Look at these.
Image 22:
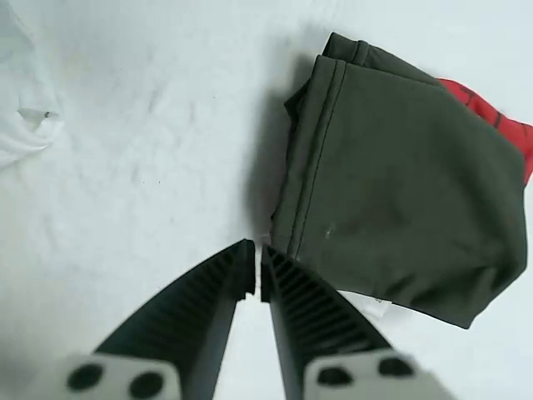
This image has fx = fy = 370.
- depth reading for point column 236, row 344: 28.1 cm
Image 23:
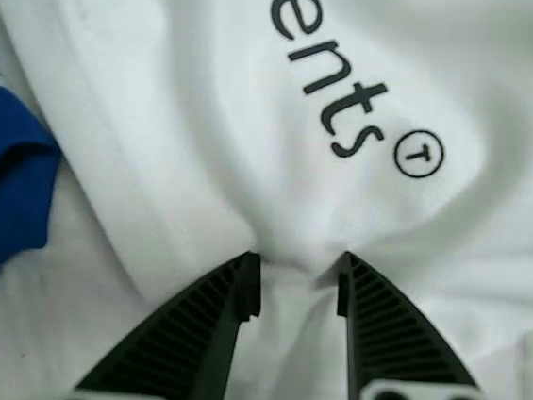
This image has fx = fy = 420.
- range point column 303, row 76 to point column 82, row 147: 7.2 cm
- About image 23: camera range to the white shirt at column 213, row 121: 13.6 cm
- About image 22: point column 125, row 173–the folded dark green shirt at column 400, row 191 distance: 18.1 cm
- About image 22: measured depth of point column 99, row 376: 7.1 cm
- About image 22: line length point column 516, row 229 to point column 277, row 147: 16.4 cm
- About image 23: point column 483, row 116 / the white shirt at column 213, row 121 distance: 8.9 cm
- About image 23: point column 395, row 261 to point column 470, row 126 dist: 5.2 cm
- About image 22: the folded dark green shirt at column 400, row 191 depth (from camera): 23.7 cm
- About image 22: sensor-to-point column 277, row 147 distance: 26.7 cm
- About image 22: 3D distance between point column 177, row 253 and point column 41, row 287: 9.2 cm
